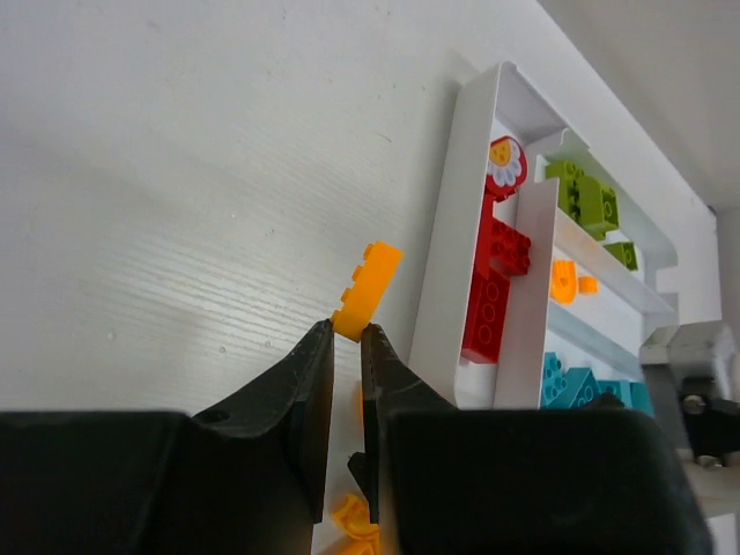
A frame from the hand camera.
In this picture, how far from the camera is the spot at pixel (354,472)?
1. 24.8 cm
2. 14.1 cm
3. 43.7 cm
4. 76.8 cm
1
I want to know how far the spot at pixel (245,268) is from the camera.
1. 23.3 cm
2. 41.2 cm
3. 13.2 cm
1
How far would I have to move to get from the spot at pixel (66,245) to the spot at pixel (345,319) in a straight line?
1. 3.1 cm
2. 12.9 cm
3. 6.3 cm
2
